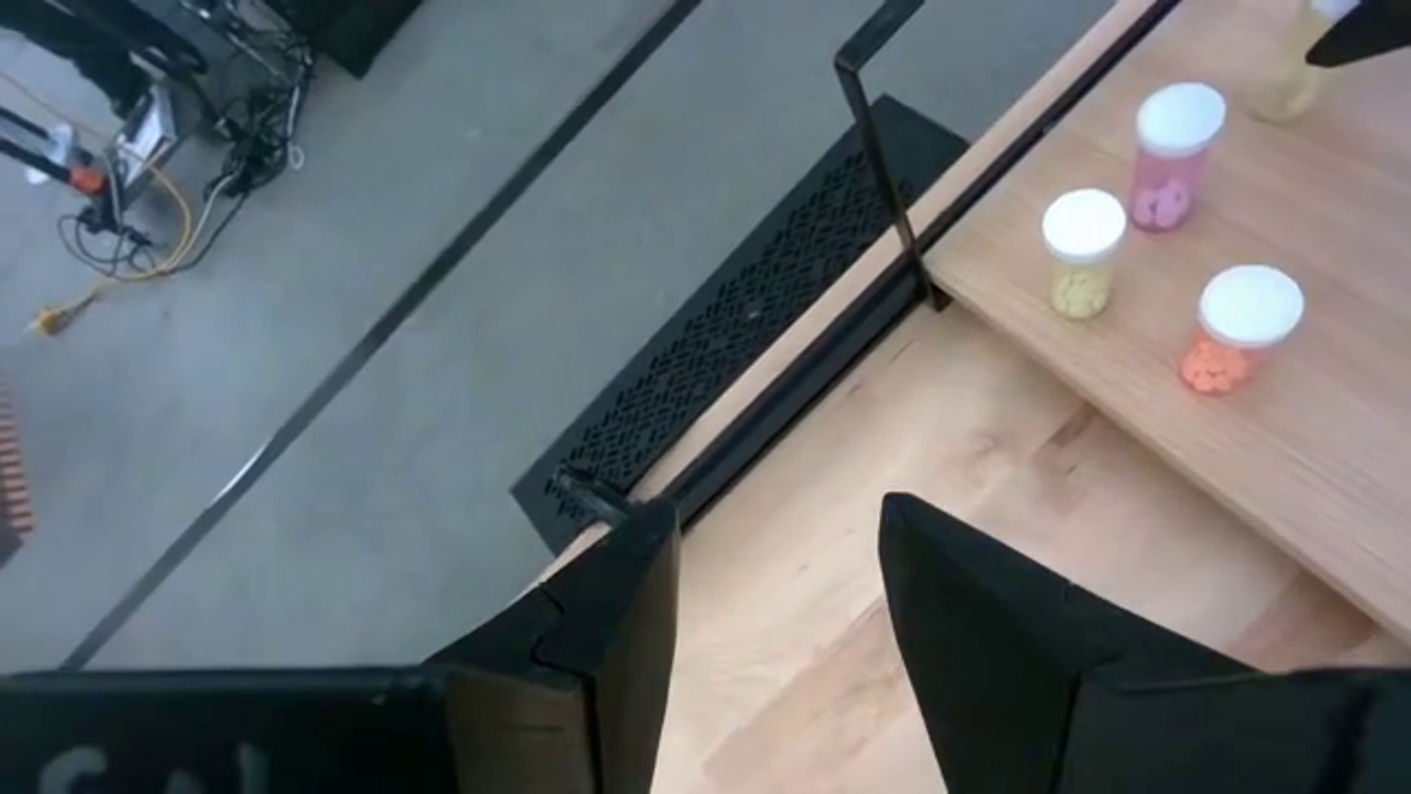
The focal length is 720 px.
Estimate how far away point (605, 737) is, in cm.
6.5
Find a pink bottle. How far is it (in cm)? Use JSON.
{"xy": [1182, 111], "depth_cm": 24.6}
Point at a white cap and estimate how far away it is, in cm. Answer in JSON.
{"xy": [1251, 298], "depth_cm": 22.0}
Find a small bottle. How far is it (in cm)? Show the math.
Location: (1085, 219)
Edge pixels: (1047, 246), (1114, 261)
Size in pixels = sqrt((1114 - 1047)^2 + (261 - 246)^2) = 69 px
Actual size ≈ 2.4 cm
Depth = focal length * actual size / size in pixels = 720 * 2.4 / 69 = 25.0 cm
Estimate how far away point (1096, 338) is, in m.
0.294
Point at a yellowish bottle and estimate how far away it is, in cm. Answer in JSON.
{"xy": [1290, 84], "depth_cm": 29.3}
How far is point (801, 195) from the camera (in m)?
0.752
